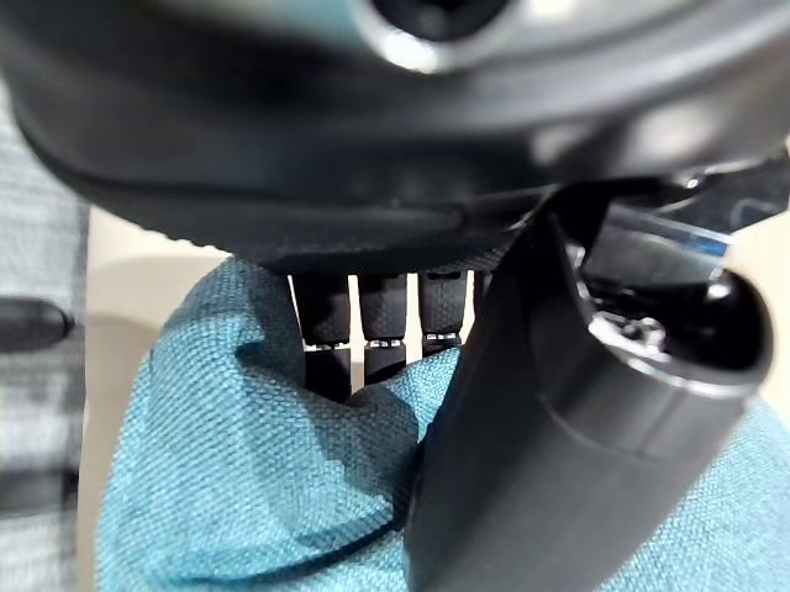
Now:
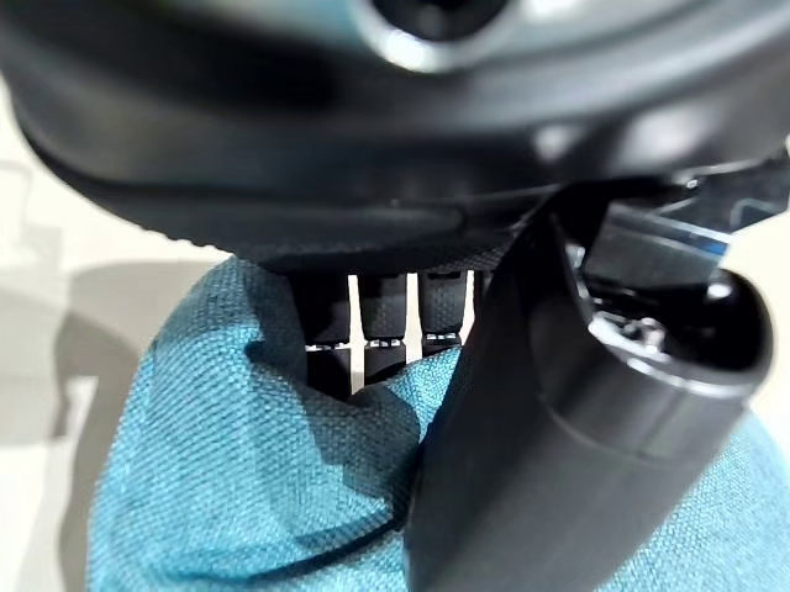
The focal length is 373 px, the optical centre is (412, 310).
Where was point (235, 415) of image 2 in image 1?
moved
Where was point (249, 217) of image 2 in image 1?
on the gripper
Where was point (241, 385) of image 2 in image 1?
moved
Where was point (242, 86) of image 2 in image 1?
on the gripper
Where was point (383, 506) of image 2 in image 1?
moved
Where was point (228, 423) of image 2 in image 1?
moved
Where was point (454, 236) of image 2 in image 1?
on the gripper
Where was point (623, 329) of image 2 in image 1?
on the gripper
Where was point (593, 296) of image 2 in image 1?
on the gripper
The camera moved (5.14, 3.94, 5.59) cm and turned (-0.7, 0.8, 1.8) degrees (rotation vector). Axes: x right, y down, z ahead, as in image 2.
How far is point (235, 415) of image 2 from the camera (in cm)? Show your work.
In image 1: it moved, so can't triangulate
Estimated depth ≈ 7.3 cm
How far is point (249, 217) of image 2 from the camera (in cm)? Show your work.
In image 1: it moves with the camera, so can't triangulate
Estimated depth ≈ 6.5 cm
